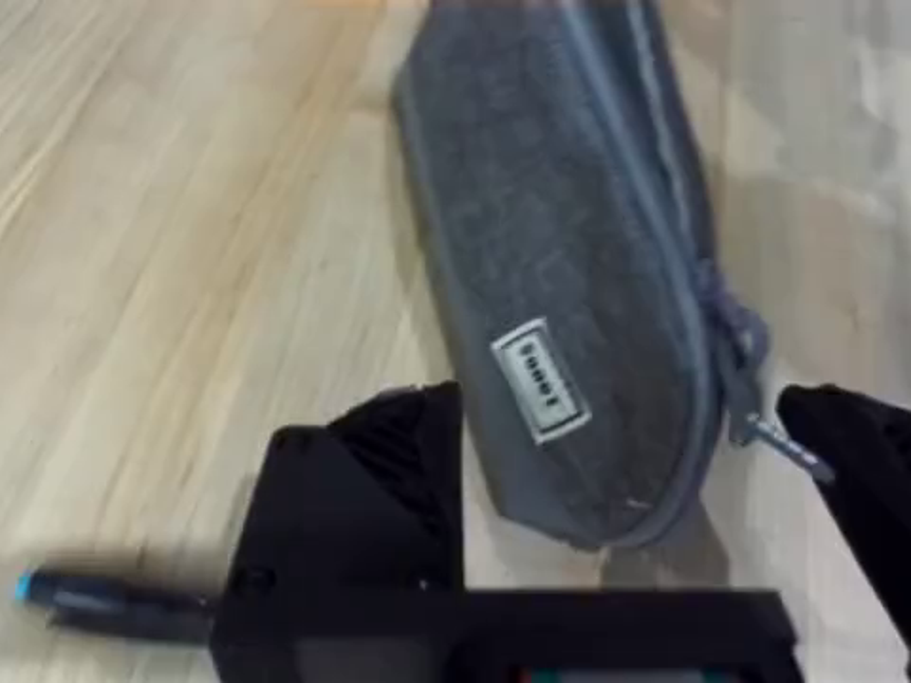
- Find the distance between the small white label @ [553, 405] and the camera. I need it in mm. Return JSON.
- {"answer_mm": 218}
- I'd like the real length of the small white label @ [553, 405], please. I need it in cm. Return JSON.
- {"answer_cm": 3.7}
